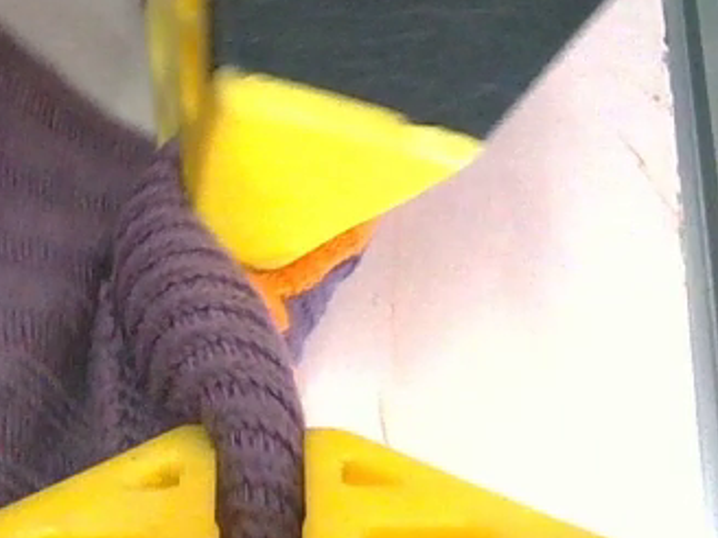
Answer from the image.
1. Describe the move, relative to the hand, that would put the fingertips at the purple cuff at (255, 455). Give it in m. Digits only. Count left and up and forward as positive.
(+0.001, +0.010, -0.007)
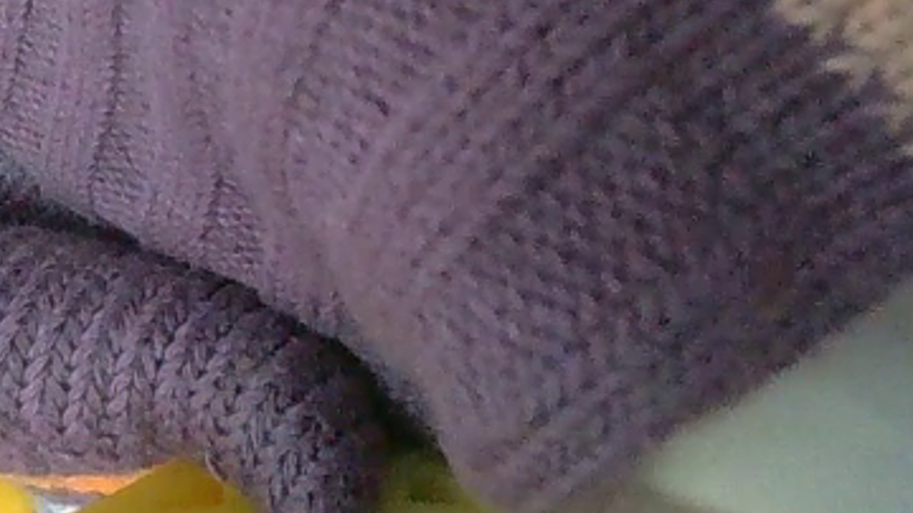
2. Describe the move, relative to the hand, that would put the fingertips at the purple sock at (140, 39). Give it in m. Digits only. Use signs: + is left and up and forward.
(+0.015, +0.044, +0.004)
